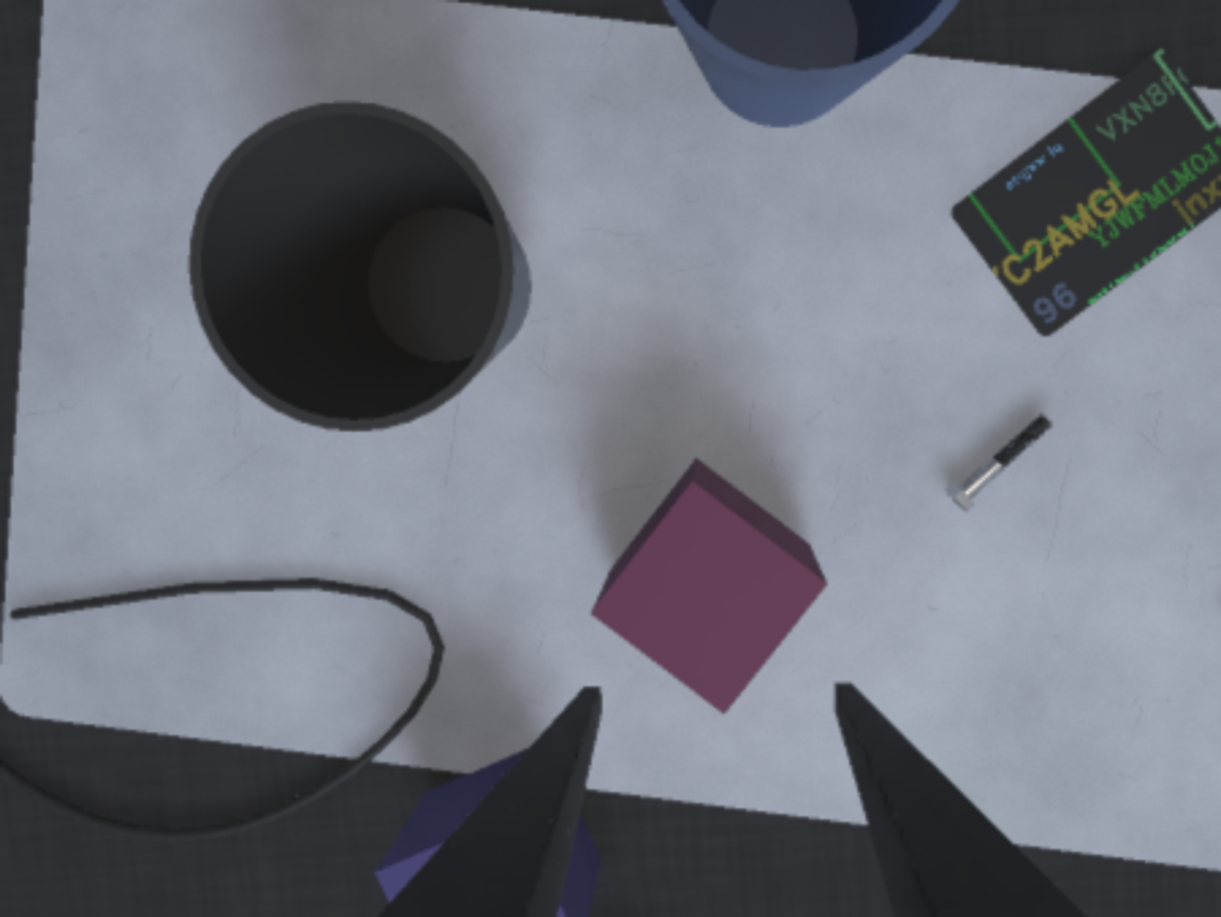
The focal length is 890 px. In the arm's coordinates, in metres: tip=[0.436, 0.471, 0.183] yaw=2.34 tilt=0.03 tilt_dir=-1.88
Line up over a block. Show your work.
Block: pixel (709, 587)
Spot straight below the gripper: (717, 559)
Gap right in the picture ~ -0.002 m
Gap up in the picture ~ -0.008 m
Picture right, in the arm's axes = (cos(yaw), sin(yaw)) = (cos(2.34), sin(2.34)) = (-0.696, 0.718)
Picture up, in the arm's axes = (-sin(yaw), cos(yaw)) = (-0.718, -0.696)
Move = gap right * picture right + gap up * picture up = -0.002 * (-0.696, 0.718) + (-0.008) * (-0.718, -0.696) = (0.007, 0.004) m
New position = tip + move = (0.436, 0.471) + (0.007, 0.004) = (0.443, 0.475) m
Distance to move = sqrt(0.007**2 + 0.004**2) = 0.008 m
Lined up before the move (within 0.02 m)? 0.008 < 0.02, so yes
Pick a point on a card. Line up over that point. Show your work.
Card: pixel (1102, 193)
Spot straight below the gripper: (717, 559)
Gap right in the picture ~ 0.129 m
Gap up in the picture ~ 0.107 m
Picture right, in the arm's axes = (cos(yaw), sin(yaw)) = (cos(2.34), sin(2.34)) = (-0.696, 0.718)
Picture up, in the arm's axes = (-sin(yaw), cos(yaw)) = (-0.718, -0.696)
Move = gap right * picture right + gap up * picture up = 0.129 * (-0.696, 0.718) + 0.107 * (-0.718, -0.696) = (-0.167, 0.018) m
New position = tip + move = (0.436, 0.471) + (-0.167, 0.018) = (0.269, 0.489) m
Distance to move = sqrt((-0.167)**2 + 0.018**2) = 0.168 m
Lined up before the move (within 0.02 m)? 0.168 >= 0.02, so no
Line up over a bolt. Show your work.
Bolt: pixel (997, 462)
Spot straight below the gripper: (717, 559)
Gap right in the picture ~ 0.092 m
Gap up in the picture ~ 0.021 m
Picture right, in the arm's axes = (cos(yaw), sin(yaw)) = (cos(2.34), sin(2.34)) = (-0.696, 0.718)
Picture up, in the arm's axes = (-sin(yaw), cos(yaw)) = (-0.718, -0.696)
Move = gap right * picture right + gap up * picture up = 0.092 * (-0.696, 0.718) + 0.021 * (-0.718, -0.696) = (-0.079, 0.051) m
New position = tip + move = (0.436, 0.471) + (-0.079, 0.051) = (0.357, 0.522) m
Distance to move = sqrt((-0.079)**2 + 0.051**2) = 0.094 m
Lined up before the move (within 0.02 m)? 0.094 >= 0.02, so no
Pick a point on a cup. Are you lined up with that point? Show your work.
Cup: pixel (354, 267)
Spot straight below the gripper: (717, 559)
Gap right in the picture ~ -0.116 m
Gap up in the picture ~ 0.089 m
Picture right, in the arm's axes = (cos(yaw), sin(yaw)) = (cos(2.34), sin(2.34)) = (-0.696, 0.718)
Picture up, in the arm's axes = (-sin(yaw), cos(yaw)) = (-0.718, -0.696)
Move = gap right * picture right + gap up * picture up = -0.116 * (-0.696, 0.718) + 0.089 * (-0.718, -0.696) = (0.017, -0.145) m
New position = tip + move = (0.436, 0.471) + (0.017, -0.145) = (0.453, 0.326) m
Distance to move = sqrt(0.017**2 + (-0.145)**2) = 0.146 m
Lined up (within 0.02 m)? 0.146 >= 0.02, so no
